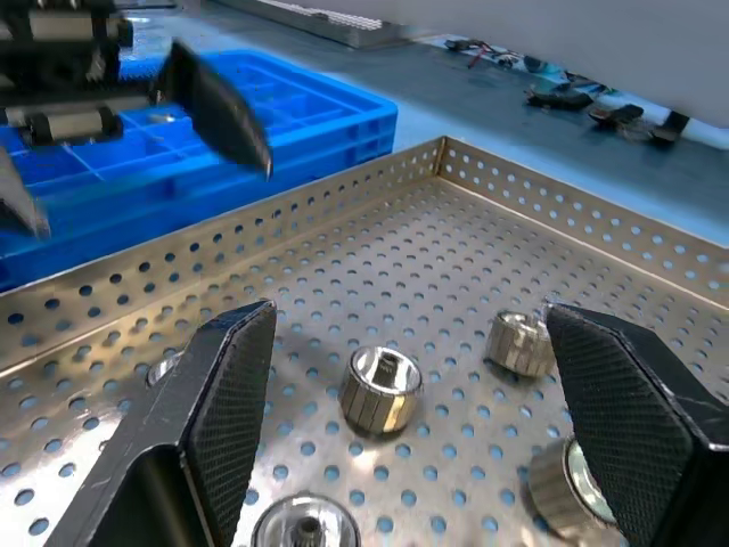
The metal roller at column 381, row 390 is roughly 0.034m across.
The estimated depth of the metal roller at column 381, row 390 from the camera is 0.192m.
